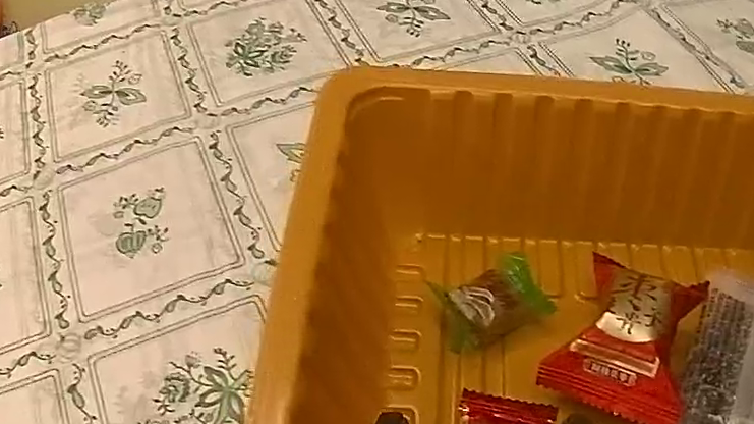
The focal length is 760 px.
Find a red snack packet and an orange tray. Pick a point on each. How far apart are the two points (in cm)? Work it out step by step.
Red snack packet: pixel (612, 366), depth ≈ 25.3 cm
Orange tray: pixel (425, 177), depth ≈ 29.9 cm
Offset across the image ≈ 9.5 cm
Depth offset = 29.9 − 25.3 = 4.6 cm
Straight-line distance = √(offset across the image² + depth offset²) = √(9.5² + 4.6²) = 10.6 cm
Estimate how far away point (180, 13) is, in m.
0.406
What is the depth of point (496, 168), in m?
0.298
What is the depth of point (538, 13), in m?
0.427
